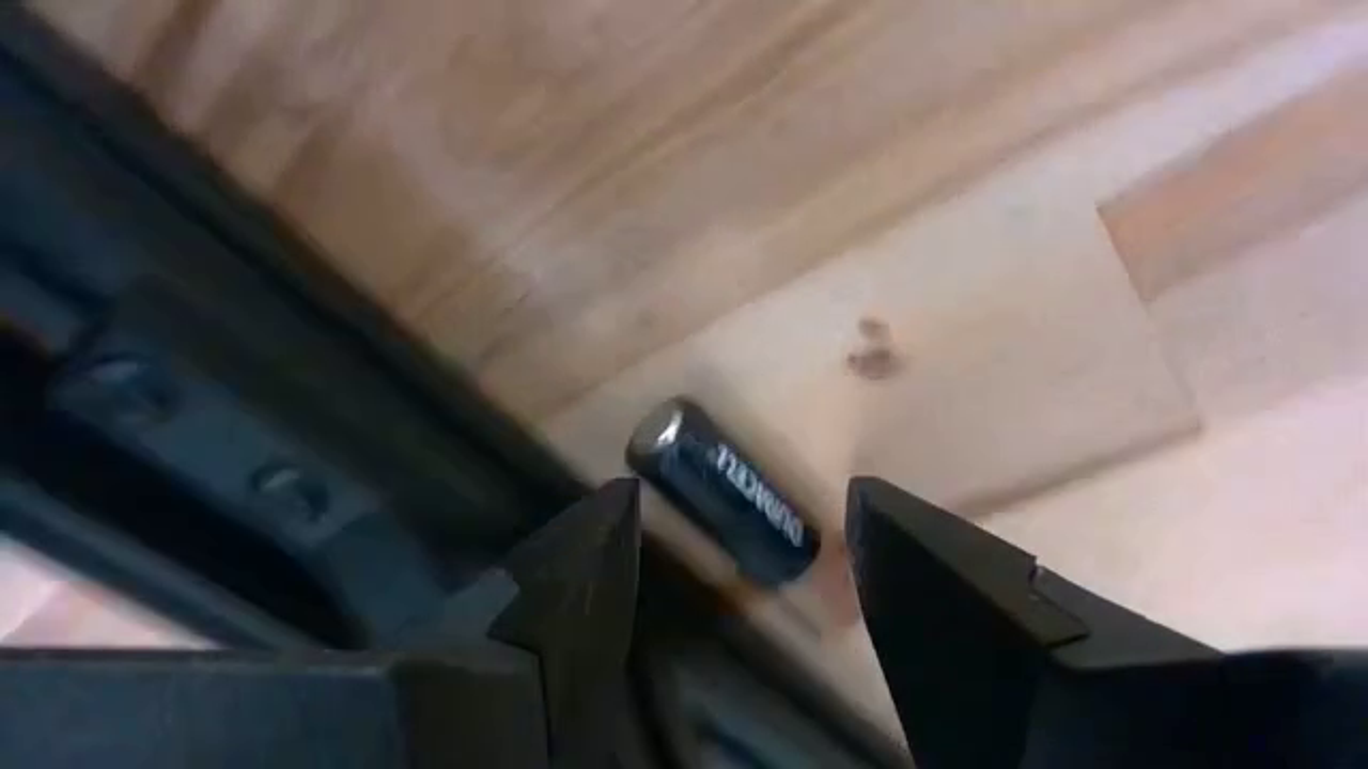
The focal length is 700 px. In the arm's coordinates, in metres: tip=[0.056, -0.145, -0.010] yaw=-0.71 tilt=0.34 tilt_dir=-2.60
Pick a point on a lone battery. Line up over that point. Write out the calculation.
Lone battery: at (723, 492)
Spot straight below the gripper: (753, 497)
Offset right in the image ≈ -0.005 m
Offset up in the image ≈ 0.001 m
Image right, in the arm's axes = (cos(yaw), sin(yaw)) = (cos(-0.71), sin(-0.71)) = (0.758, -0.652)
Image up, in the arm's axes = (-sin(yaw), cos(yaw)) = (0.652, 0.758)
Move = offset right × image right + offset up × image up = -0.005 × (0.758, -0.652) + 0.001 × (0.652, 0.758) = (-0.003, 0.004) m
New position = tip + move = (0.056, -0.145) + (-0.003, 0.004) = (0.053, -0.141) m
Length of the move = √((-0.003)² + 0.004²) = 0.005 m
Lined up before the move (within 0.02 m)? 0.005 < 0.02, so yes
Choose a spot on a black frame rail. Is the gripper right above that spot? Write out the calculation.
Black frame rail: at (236, 406)
Spot straight below the gripper: (753, 497)
Offset right in the image ≈ -0.071 m
Offset up in the image ≈ 0.023 m
Image right, in the arm's axes = (cos(yaw), sin(yaw)) = (cos(-0.71), sin(-0.71)) = (0.758, -0.652)
Image up, in the arm's axes = (-sin(yaw), cos(yaw)) = (0.652, 0.758)
Move = offset right × image right + offset up × image up = -0.071 × (0.758, -0.652) + 0.023 × (0.652, 0.758) = (-0.039, 0.064) m
New position = tip + move = (0.056, -0.145) + (-0.039, 0.064) = (0.017, -0.081) m
Length of the move = √((-0.039)² + 0.064²) = 0.075 m
Lined up (within 0.02 m)? 0.075 ≥ 0.02, so no
